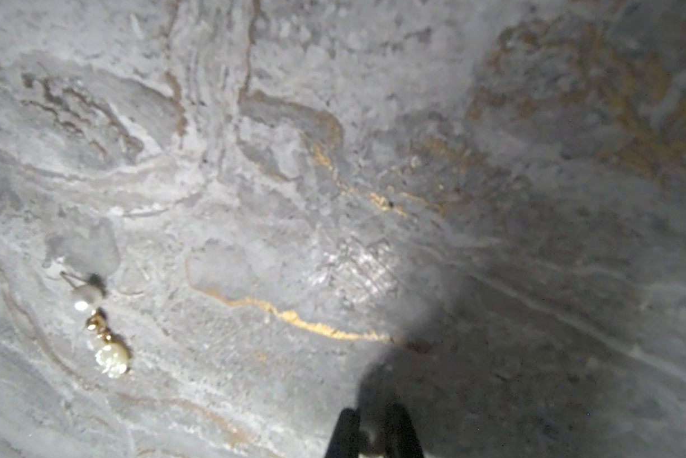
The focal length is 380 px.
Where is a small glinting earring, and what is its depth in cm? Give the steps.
Pixel: (86, 296)
Edge pixels: (81, 279), (120, 376)
Size in the image = √((120 - 81)² + (376 - 279)²) = 105 px
Real size ≈ 3.2 cm
Distance from the camera = focal length · real size / size in the image = 380 · 3.2 / 105 = 11.6 cm
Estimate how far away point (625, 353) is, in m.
0.075
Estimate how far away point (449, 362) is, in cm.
8.7
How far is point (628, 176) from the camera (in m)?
0.066
